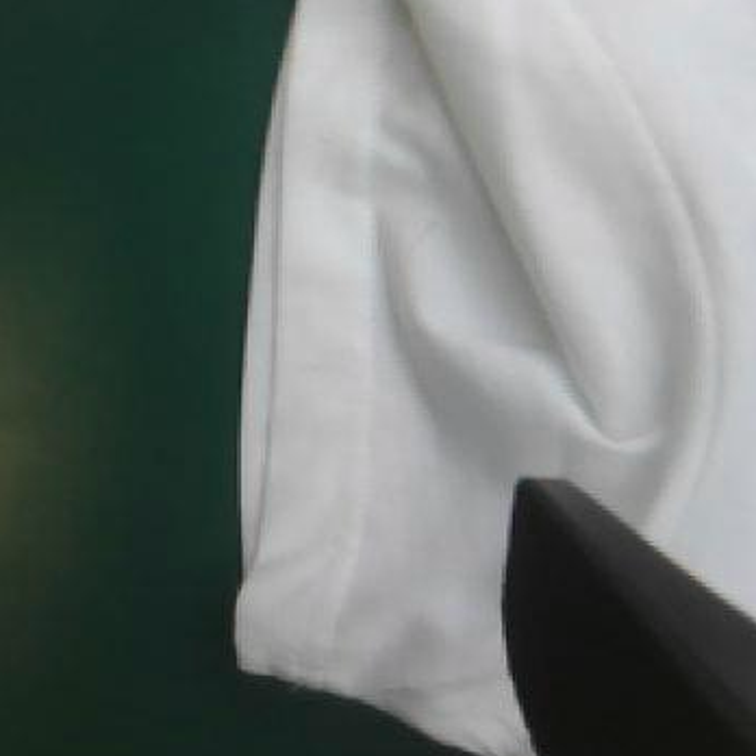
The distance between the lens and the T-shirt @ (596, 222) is 25.1 centimetres.
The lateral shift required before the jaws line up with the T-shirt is 8.5 centimetres to the right.
